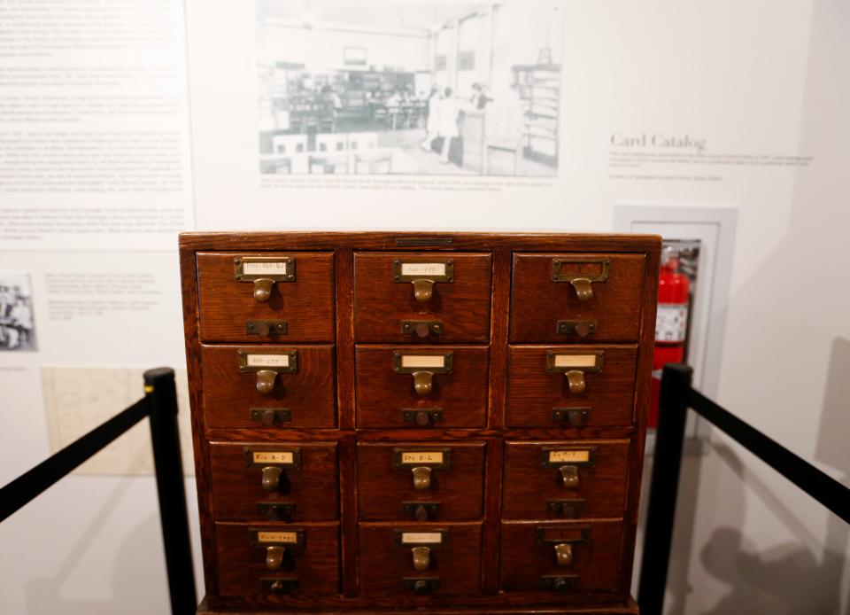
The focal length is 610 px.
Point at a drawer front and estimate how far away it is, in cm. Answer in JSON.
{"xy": [421, 298], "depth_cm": 76.7}
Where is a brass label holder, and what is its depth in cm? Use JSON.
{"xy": [264, 273], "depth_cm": 77.6}
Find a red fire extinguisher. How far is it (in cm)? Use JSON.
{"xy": [668, 323], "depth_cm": 112.3}
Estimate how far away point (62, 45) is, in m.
1.048
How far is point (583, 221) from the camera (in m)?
1.110
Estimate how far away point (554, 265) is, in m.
0.788
